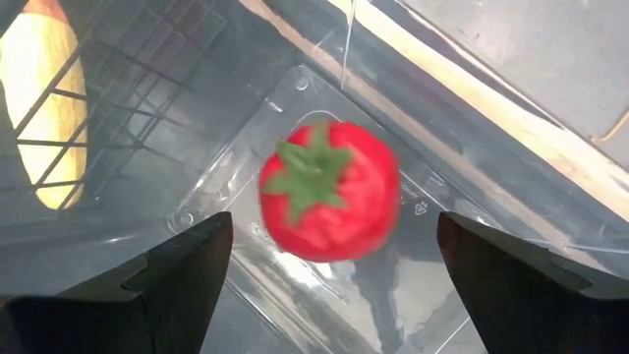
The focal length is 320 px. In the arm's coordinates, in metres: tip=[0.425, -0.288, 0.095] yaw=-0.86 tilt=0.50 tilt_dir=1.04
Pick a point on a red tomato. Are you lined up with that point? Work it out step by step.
Red tomato: at (329, 192)
Where the gripper would land: (348, 226)
Error right in the image ≈ -0.007 m
Error up in the image ≈ 0.013 m
Image right, in the arm's axes = (cos(yaw), sin(yaw)) = (cos(-0.86), sin(-0.86)) = (0.652, -0.758)
Image up, in the arm's axes = (-sin(yaw), cos(yaw)) = (0.758, 0.652)
Move = error right × image right + error up × image up = -0.007 × (0.652, -0.758) + 0.013 × (0.758, 0.652) = (0.005, 0.014) m
Goal = tip + move = (0.425, -0.288) + (0.005, 0.014) = (0.430, -0.274) m
Distance to move = √(0.005² + 0.014²) = 0.015 m
Lined up (within 0.02 m)? 0.015 < 0.02, so yes
